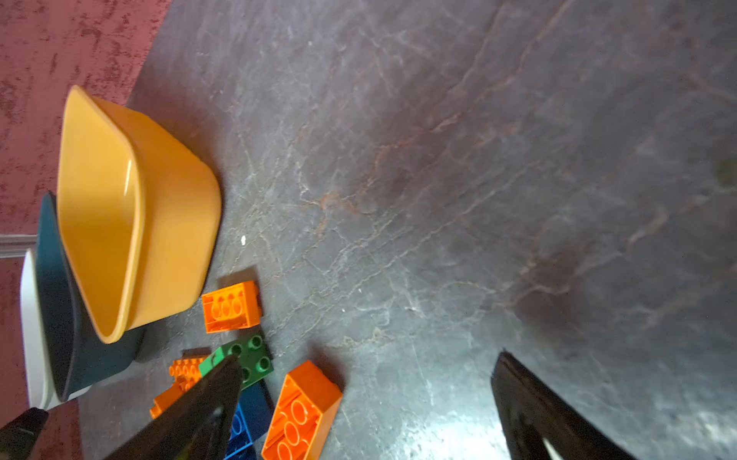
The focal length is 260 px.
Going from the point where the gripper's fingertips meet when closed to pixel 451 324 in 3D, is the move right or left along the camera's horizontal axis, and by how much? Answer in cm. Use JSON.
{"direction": "right", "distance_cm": 4.4}

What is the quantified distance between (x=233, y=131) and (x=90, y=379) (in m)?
0.336

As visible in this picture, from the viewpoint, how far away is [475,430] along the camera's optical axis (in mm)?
121

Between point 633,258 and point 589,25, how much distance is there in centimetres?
8.3

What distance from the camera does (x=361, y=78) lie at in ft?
0.506

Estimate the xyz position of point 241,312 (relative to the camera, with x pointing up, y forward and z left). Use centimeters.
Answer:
(-6.6, 20.2, 9.5)

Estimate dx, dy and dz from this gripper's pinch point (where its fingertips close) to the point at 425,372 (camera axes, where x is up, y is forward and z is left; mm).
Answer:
(-22, 40, -33)

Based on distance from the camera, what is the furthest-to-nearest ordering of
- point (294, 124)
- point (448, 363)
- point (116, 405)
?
point (116, 405) > point (294, 124) > point (448, 363)

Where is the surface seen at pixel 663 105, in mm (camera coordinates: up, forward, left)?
(38, 88, -102)

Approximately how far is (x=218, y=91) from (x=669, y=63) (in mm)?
287

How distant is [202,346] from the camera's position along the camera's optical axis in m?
0.257

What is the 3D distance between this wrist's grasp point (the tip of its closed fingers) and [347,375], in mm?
78

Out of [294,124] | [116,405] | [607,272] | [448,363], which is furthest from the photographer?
[116,405]

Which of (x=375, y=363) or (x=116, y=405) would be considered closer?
(x=375, y=363)

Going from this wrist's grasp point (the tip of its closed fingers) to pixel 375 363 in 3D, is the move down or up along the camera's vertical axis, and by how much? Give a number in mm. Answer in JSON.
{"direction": "down", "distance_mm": 26}

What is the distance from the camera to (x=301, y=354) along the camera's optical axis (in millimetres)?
184

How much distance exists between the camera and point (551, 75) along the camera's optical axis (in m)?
0.105

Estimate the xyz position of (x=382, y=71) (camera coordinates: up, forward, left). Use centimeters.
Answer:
(8.0, 14.7, -1.1)

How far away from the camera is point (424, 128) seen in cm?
13.4

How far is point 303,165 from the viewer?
180 millimetres

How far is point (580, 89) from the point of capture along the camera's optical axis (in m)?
0.100

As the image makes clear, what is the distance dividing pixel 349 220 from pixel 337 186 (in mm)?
22

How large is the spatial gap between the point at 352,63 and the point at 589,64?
4.54 inches

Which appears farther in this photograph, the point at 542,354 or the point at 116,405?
the point at 116,405

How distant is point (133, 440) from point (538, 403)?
4.01 inches

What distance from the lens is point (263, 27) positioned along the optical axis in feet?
0.666

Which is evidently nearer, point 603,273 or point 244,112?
point 603,273
